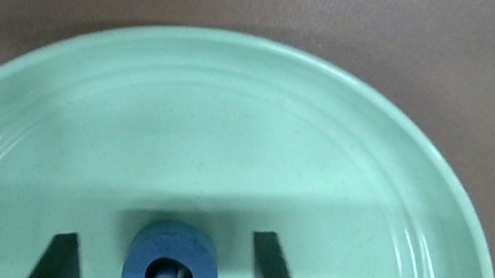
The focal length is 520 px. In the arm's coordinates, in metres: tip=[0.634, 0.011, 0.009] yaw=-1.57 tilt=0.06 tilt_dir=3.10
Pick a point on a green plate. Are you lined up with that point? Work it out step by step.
Green plate: pixel (34, 93)
Going straight down, the gripper lands at: (165, 255)
Error right in the image ≈ -0.039 m
Error up in the image ≈ 0.053 m
Image right, in the arm's axes = (cos(yaw), sin(yaw)) = (cos(-1.57), sin(-1.57)) = (0.001, -1.000)
Image up, in the arm's axes = (-sin(yaw), cos(yaw)) = (1.000, 0.001)
Move = error right × image right + error up × image up = -0.039 × (0.001, -1.000) + 0.053 × (1.000, 0.001) = (0.053, 0.039) m
Target = tip + move = (0.634, 0.011) + (0.053, 0.039) = (0.687, 0.050) m
Length of the move = √(0.053² + 0.039²) = 0.066 m
Lined up (within 0.02 m)? 0.066 ≥ 0.02, so no
